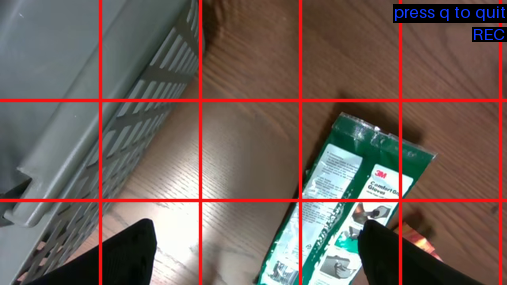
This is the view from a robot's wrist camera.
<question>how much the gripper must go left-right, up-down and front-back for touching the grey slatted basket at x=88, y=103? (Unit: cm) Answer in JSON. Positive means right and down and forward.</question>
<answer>{"right_cm": -9.0, "down_cm": -3.0, "forward_cm": 6.2}</answer>
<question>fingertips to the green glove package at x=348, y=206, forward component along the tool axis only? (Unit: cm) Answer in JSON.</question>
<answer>{"answer_cm": 20.8}</answer>
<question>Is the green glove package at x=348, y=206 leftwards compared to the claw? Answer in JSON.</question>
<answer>{"answer": false}</answer>
